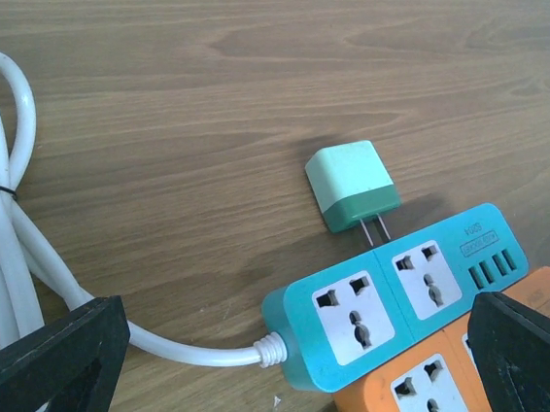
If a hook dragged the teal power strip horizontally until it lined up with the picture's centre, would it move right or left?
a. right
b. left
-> b
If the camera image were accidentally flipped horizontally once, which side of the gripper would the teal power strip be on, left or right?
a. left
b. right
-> a
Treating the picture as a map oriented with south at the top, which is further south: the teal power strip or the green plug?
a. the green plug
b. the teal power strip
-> a
